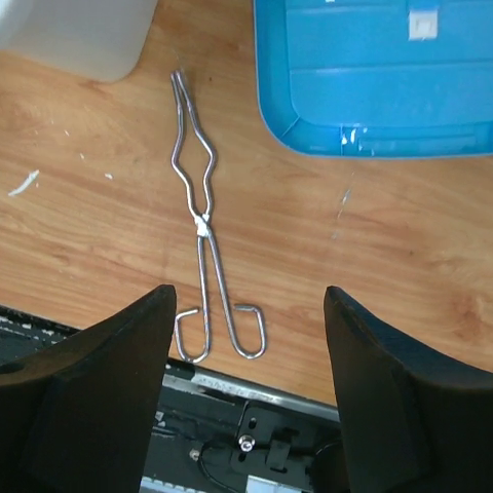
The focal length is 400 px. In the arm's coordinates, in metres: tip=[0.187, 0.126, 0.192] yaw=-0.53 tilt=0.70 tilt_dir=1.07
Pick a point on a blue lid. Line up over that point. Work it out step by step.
Blue lid: pixel (364, 77)
Going straight down, the gripper lands at: (263, 232)
Error right in the picture ~ 0.075 m
Error up in the picture ~ 0.118 m
Picture right, in the arm's axes = (cos(yaw), sin(yaw)) = (cos(-0.53), sin(-0.53)) = (0.863, -0.506)
Picture up, in the arm's axes = (-sin(yaw), cos(yaw)) = (0.506, 0.863)
Move = error right * picture right + error up * picture up = 0.075 * (0.863, -0.506) + 0.118 * (0.506, 0.863) = (0.124, 0.064) m
Target = tip + move = (0.187, 0.126) + (0.124, 0.064) = (0.311, 0.190) m
Length of the move = sqrt(0.124**2 + 0.064**2) = 0.140 m
Lined up before the move (within 0.02 m)? 0.140 >= 0.02, so no
